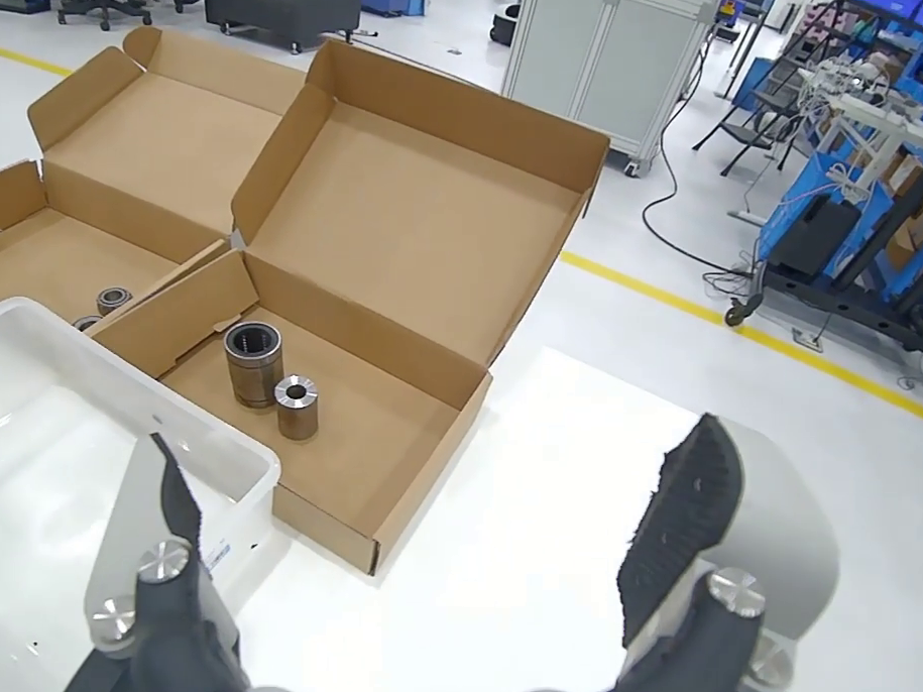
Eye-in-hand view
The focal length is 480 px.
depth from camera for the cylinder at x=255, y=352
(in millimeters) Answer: About 457 mm.
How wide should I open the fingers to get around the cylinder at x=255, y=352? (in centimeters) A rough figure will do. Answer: About 5 cm.
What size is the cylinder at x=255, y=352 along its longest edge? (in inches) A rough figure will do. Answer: About 3 in.
